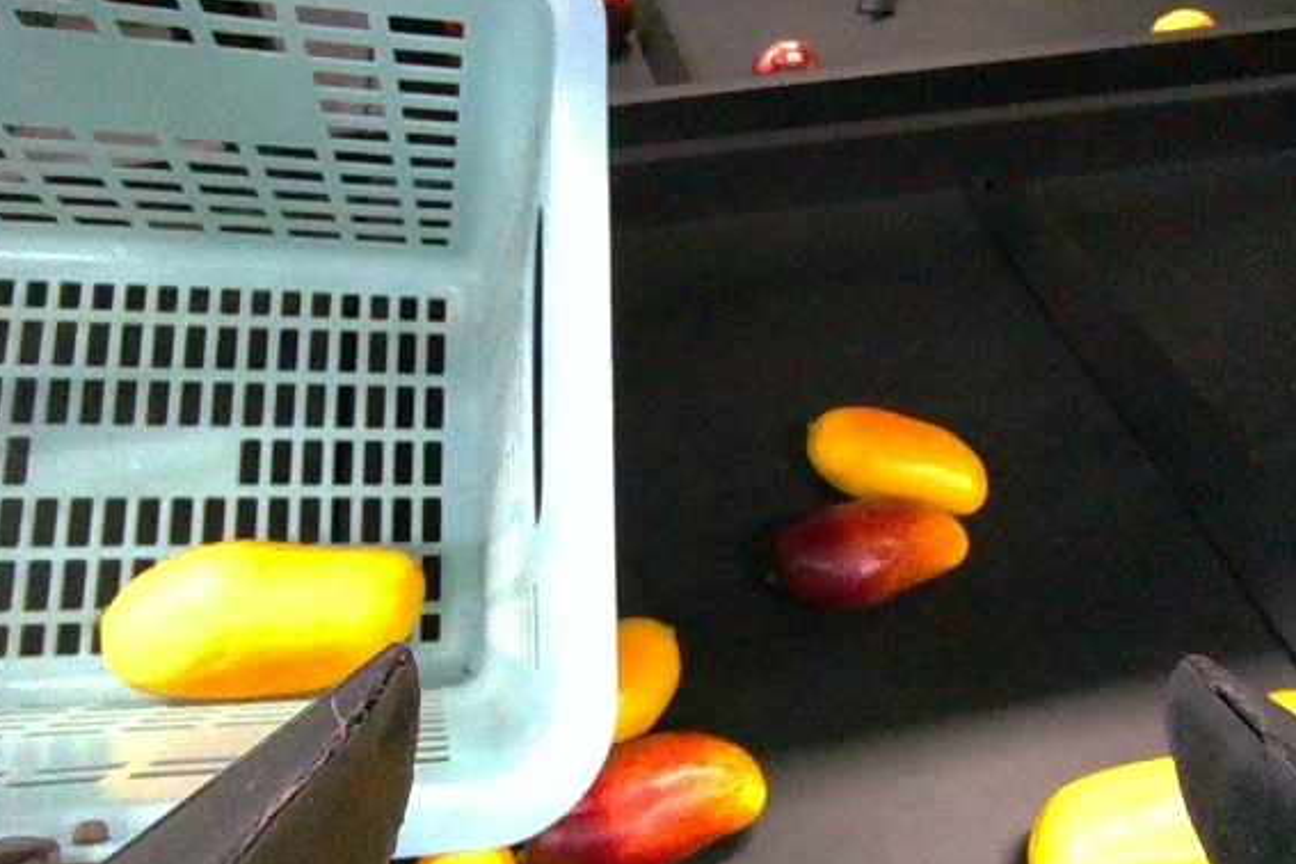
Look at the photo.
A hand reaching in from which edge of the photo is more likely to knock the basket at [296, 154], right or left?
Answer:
left
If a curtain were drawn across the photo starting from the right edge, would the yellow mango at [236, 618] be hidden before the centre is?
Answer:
no
